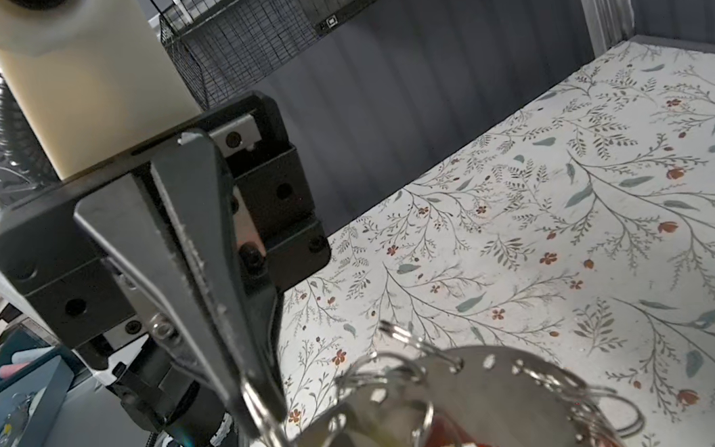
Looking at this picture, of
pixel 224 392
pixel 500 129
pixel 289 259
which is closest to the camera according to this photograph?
pixel 224 392

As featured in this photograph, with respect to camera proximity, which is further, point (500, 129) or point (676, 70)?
point (500, 129)

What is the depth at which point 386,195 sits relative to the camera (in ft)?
2.666

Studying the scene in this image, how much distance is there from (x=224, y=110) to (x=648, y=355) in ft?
1.202

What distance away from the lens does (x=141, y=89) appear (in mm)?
144

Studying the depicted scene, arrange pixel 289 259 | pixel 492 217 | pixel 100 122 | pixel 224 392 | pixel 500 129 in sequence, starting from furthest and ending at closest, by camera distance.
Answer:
pixel 500 129 → pixel 492 217 → pixel 289 259 → pixel 100 122 → pixel 224 392

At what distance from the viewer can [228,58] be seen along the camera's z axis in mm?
629

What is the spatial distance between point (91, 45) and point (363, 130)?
2.110 ft

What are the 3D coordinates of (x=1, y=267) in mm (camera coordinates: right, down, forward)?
(-104, 12, 127)

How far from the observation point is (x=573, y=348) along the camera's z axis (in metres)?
0.400

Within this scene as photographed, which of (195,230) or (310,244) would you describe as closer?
(195,230)

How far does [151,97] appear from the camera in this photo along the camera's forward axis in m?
0.148

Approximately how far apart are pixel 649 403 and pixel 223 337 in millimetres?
353

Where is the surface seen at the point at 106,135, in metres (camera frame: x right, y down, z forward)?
(-0.084, -0.027, 0.147)

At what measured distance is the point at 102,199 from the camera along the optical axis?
0.127 meters

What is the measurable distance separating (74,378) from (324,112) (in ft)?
2.124

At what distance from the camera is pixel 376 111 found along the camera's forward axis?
74.6 cm

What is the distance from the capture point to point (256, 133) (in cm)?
16.6

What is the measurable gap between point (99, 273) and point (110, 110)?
0.163 ft

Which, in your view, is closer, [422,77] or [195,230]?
[195,230]

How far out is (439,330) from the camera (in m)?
0.486

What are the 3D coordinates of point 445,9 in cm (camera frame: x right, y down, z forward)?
(13.2, -30.9, 70.9)

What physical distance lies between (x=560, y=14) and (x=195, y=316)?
0.822 meters
